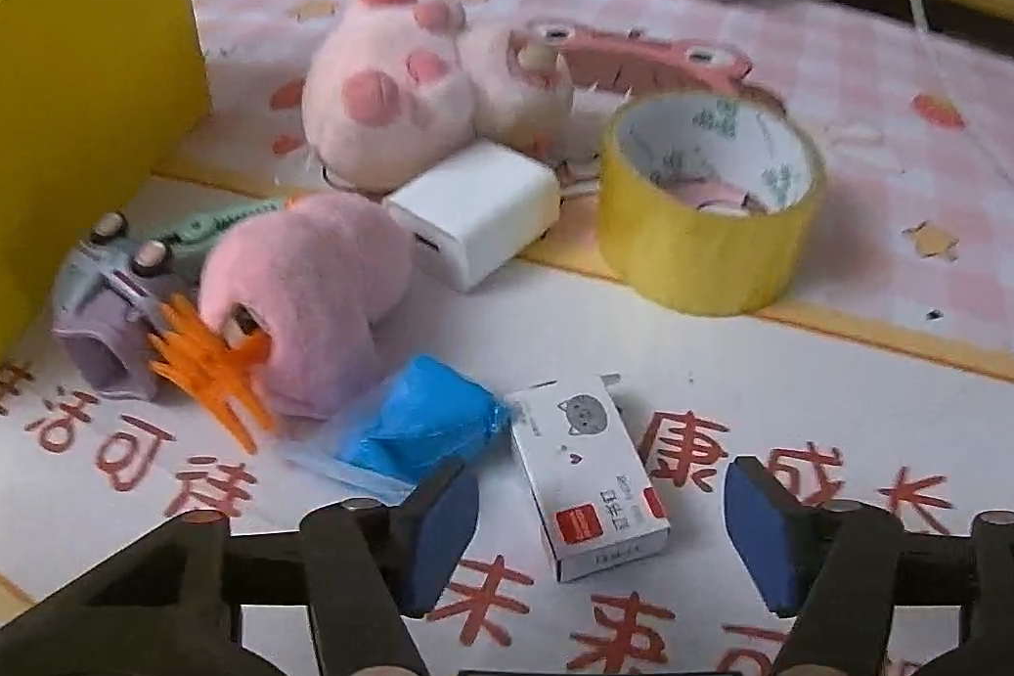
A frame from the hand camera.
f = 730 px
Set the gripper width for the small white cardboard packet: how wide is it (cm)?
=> about 3.0 cm
